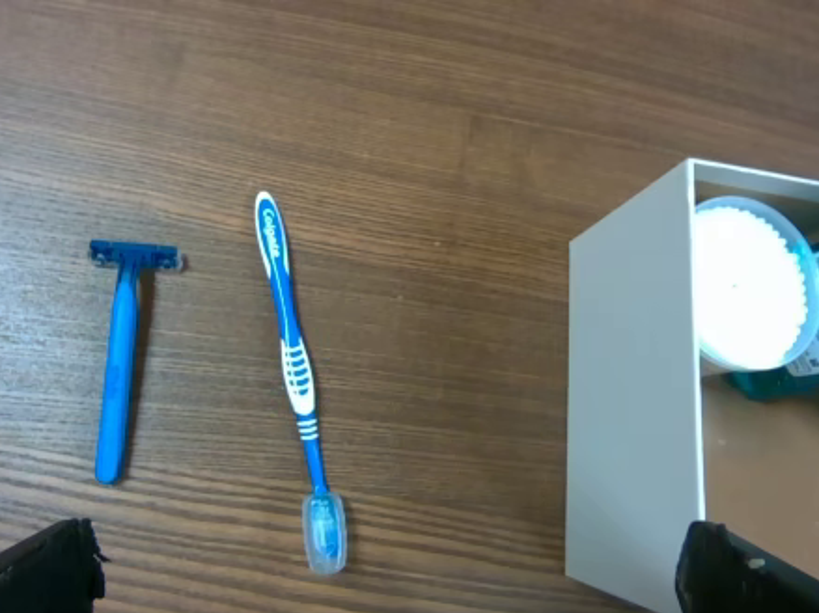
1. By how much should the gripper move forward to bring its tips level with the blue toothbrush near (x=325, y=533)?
About 13.4cm.
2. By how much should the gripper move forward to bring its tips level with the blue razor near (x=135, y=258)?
About 20.3cm.
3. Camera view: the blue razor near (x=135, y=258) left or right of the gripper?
Should be left.
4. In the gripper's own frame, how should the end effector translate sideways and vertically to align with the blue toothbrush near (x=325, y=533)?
It's 2.9cm to the left and 12.6cm down.
